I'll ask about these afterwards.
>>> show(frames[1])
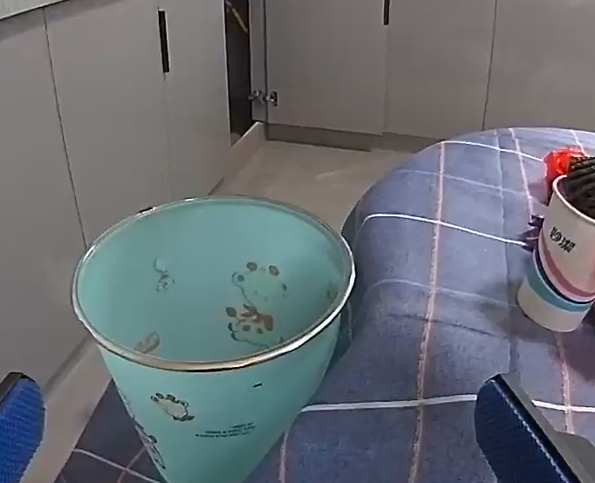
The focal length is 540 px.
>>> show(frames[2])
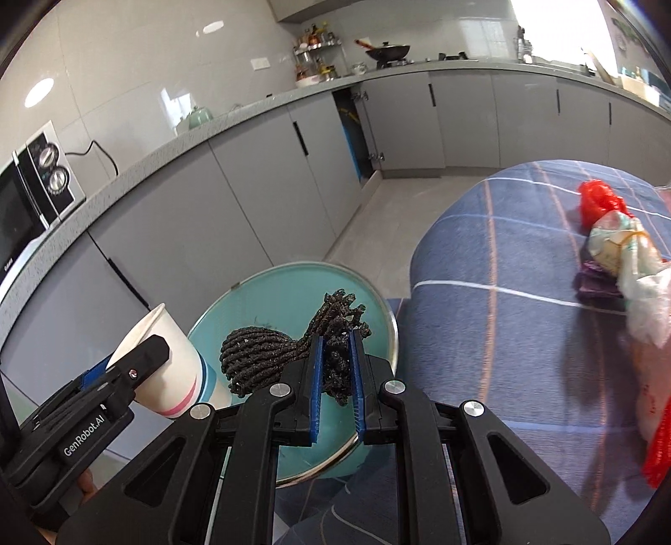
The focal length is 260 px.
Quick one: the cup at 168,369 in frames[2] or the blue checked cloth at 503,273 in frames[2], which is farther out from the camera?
blue checked cloth
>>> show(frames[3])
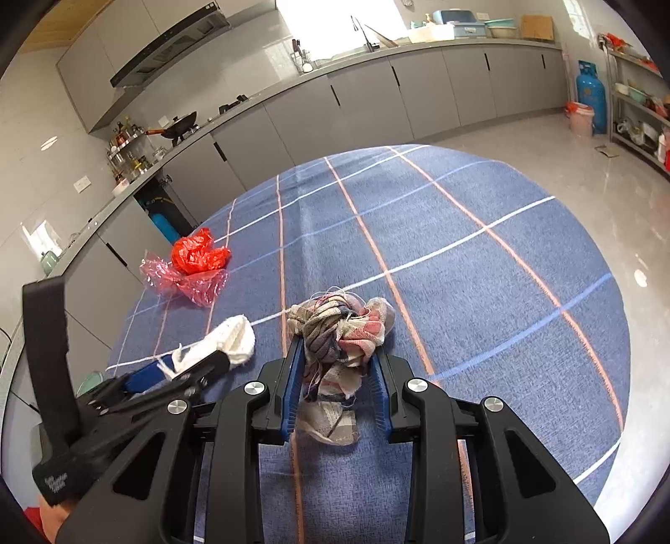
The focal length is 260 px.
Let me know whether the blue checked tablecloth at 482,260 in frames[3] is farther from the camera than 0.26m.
No
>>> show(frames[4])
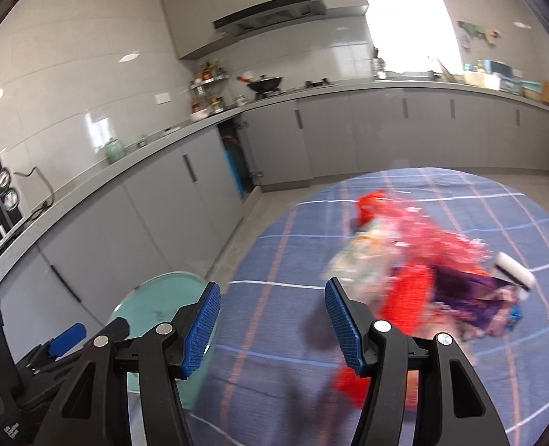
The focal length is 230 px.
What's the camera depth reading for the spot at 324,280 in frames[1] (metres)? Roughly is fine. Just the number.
0.47
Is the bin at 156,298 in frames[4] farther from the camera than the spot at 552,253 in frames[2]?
Yes
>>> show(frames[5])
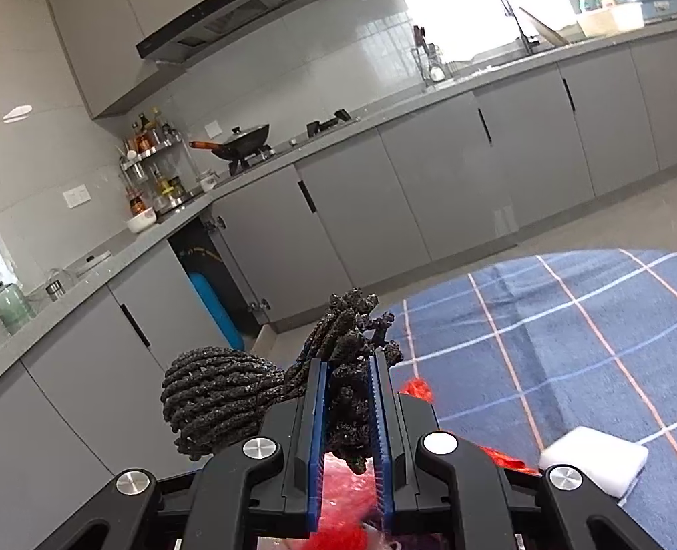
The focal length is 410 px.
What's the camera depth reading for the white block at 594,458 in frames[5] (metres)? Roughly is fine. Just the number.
0.19
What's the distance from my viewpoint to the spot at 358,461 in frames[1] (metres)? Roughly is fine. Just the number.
0.30
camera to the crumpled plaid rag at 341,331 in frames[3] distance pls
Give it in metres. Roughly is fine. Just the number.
0.10
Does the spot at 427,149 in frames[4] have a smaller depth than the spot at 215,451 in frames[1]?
No
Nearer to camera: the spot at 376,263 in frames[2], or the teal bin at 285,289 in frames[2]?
teal bin at 285,289 in frames[2]
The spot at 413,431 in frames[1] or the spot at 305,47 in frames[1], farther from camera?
spot at 305,47 in frames[1]
